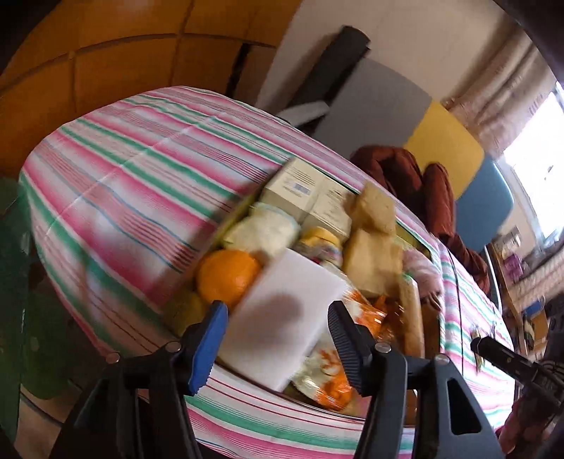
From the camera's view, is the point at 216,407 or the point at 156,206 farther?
the point at 156,206

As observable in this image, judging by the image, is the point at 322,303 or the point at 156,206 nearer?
the point at 322,303

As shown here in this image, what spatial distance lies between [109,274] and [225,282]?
0.116m

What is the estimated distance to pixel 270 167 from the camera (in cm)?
33.1

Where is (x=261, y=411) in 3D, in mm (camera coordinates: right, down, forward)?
(-13, 135, 138)

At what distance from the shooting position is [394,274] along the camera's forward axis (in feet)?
0.666

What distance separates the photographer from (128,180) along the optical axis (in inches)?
8.50

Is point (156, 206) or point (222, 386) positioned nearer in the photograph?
point (222, 386)

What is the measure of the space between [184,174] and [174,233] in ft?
0.321

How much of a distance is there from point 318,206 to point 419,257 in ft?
0.470

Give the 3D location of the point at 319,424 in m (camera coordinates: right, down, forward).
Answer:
(0.038, 0.161, 0.142)

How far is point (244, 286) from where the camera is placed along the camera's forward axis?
0.499 feet

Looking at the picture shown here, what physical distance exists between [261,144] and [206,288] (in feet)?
0.999

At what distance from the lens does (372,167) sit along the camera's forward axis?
47.1cm

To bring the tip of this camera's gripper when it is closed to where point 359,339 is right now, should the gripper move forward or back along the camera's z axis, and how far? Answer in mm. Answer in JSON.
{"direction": "back", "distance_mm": 51}

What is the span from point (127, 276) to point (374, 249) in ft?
0.810

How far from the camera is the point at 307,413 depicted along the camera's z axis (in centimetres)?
14.7

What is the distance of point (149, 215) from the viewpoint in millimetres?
202

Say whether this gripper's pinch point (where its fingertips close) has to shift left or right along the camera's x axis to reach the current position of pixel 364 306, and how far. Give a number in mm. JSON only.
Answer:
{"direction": "right", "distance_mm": 69}

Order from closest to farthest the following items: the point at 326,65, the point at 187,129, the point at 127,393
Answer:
the point at 127,393 → the point at 187,129 → the point at 326,65

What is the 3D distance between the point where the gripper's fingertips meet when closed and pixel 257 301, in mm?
19

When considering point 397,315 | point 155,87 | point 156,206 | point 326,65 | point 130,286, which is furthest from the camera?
point 326,65

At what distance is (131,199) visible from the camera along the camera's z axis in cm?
20.3

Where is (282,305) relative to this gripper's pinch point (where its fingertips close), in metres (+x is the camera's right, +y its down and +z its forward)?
(0.004, 0.006, 0.014)

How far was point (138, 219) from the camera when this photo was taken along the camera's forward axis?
0.636 feet

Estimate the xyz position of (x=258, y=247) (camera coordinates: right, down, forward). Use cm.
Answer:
(-1.7, 0.2, 18.7)

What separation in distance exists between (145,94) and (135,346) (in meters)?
0.560
